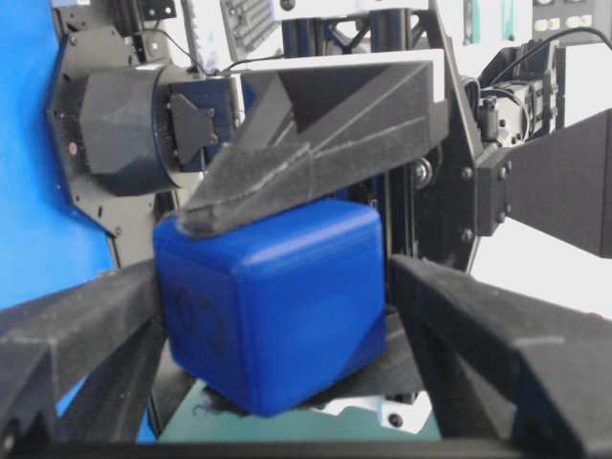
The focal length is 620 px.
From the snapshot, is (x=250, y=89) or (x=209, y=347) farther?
(x=250, y=89)

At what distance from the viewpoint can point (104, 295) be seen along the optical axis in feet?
0.376

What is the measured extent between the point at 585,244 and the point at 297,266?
0.141 metres

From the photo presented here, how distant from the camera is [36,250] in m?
0.529

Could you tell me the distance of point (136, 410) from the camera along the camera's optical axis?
0.121 meters

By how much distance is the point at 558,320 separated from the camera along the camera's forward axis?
0.097 meters

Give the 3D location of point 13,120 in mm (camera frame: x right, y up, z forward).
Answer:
(-234, 95, 504)

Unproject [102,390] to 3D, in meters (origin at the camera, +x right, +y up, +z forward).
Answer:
(-0.039, -0.030, 0.123)

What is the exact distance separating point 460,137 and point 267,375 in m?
0.118

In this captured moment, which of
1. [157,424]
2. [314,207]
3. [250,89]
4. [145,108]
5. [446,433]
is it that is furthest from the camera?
[157,424]

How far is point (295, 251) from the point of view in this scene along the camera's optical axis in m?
0.127

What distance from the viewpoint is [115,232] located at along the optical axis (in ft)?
2.031

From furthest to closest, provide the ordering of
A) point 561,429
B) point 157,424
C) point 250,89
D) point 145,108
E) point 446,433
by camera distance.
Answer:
1. point 157,424
2. point 145,108
3. point 250,89
4. point 446,433
5. point 561,429

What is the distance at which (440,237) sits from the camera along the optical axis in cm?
22.2

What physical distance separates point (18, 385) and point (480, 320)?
6.8 cm

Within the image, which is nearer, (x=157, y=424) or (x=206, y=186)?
(x=206, y=186)

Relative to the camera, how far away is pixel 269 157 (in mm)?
143

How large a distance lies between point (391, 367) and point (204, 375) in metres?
0.057

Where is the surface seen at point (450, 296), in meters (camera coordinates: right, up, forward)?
(0.027, -0.011, 0.114)

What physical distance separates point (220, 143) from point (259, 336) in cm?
48.5

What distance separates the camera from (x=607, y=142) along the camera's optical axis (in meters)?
0.213

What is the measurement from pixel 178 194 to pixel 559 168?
0.639m
